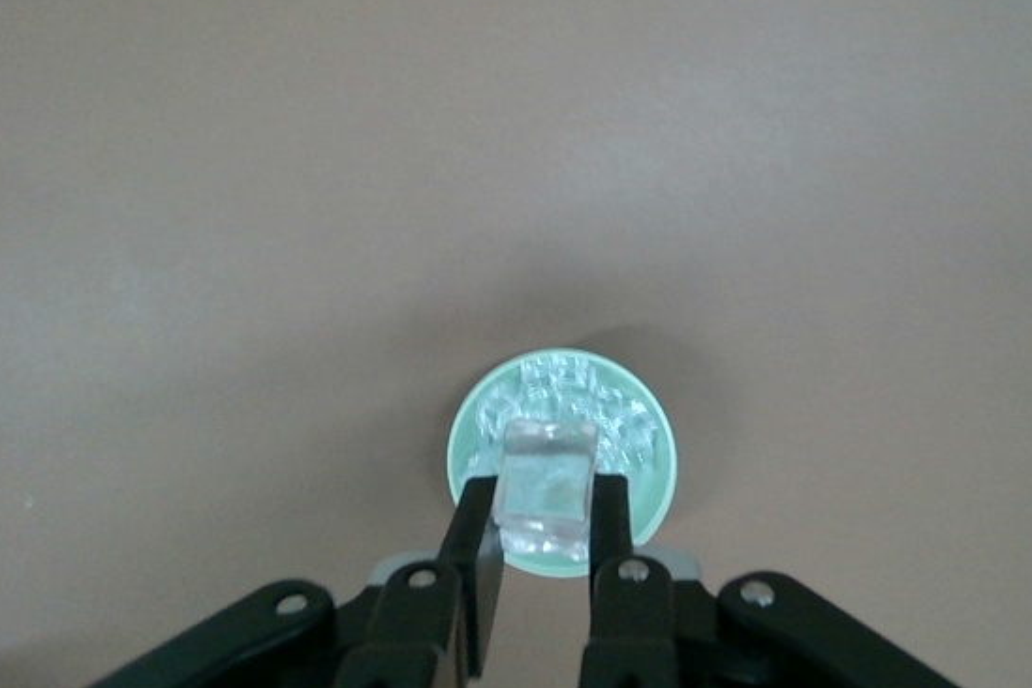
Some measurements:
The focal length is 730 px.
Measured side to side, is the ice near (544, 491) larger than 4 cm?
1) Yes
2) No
2) No
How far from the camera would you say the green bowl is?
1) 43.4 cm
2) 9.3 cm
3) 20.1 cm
1) 43.4 cm
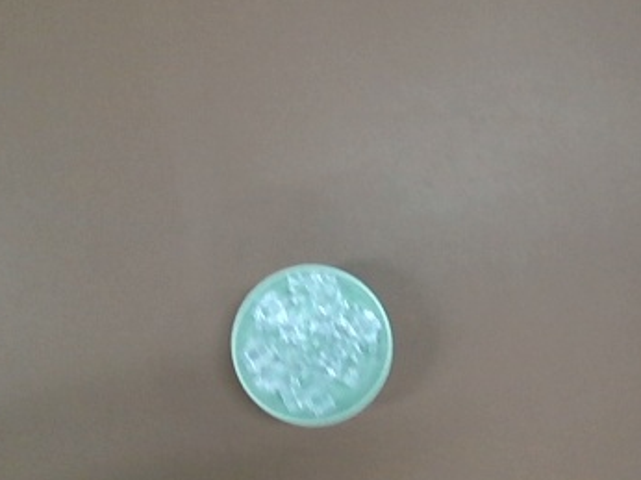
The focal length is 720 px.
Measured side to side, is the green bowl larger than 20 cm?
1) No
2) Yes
1) No
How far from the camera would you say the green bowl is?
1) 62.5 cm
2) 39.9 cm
1) 62.5 cm
